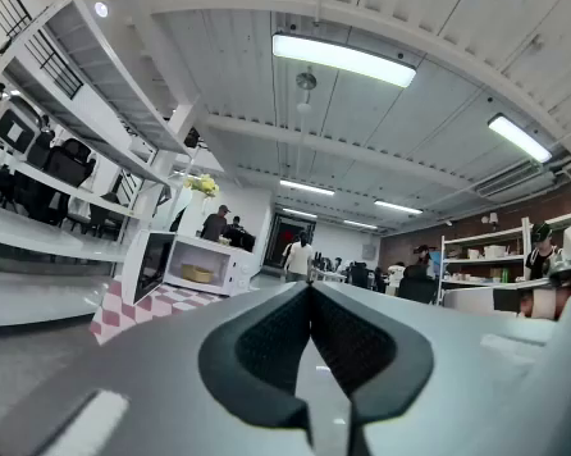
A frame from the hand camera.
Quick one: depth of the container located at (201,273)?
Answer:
Approximately 3.1ft.
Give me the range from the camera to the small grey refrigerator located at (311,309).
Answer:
This image doesn't seem to have a small grey refrigerator in it.
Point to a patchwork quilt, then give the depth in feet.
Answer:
I don't see a patchwork quilt.
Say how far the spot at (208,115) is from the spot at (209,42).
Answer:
Approximately 4.7ft.
